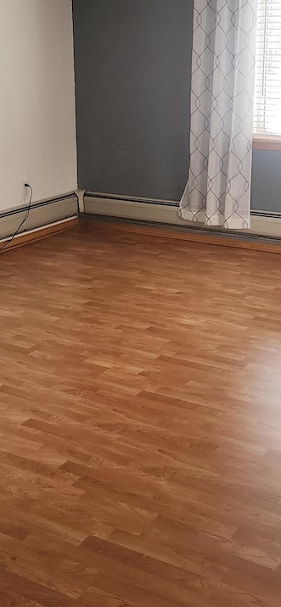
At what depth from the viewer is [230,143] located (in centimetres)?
541

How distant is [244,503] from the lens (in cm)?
260

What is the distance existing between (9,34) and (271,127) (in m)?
2.02

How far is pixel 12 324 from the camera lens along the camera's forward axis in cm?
414

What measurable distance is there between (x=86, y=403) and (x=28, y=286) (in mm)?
1673

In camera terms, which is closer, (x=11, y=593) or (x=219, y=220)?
(x=11, y=593)

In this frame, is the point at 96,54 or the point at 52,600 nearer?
the point at 52,600

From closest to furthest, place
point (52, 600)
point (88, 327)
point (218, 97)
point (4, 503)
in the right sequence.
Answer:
point (52, 600)
point (4, 503)
point (88, 327)
point (218, 97)

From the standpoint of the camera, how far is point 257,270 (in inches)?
202

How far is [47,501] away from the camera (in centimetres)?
261

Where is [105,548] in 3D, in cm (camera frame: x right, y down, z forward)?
(-10, 72, 237)

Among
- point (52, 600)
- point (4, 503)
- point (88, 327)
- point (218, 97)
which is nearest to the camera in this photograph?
point (52, 600)

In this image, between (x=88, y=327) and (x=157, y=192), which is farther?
(x=157, y=192)

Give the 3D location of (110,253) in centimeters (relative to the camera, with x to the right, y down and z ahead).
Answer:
(-21, -36, 548)

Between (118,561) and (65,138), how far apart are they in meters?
4.48

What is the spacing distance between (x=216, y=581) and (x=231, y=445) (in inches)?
30.1

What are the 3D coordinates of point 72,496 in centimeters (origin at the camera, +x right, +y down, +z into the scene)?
(-23, 64, 263)

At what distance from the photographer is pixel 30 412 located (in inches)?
126

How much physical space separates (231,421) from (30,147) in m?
3.39

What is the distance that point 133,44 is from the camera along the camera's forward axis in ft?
19.0

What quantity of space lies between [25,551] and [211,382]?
133 centimetres

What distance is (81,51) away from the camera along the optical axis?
19.9 ft

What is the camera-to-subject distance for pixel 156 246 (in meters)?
5.71
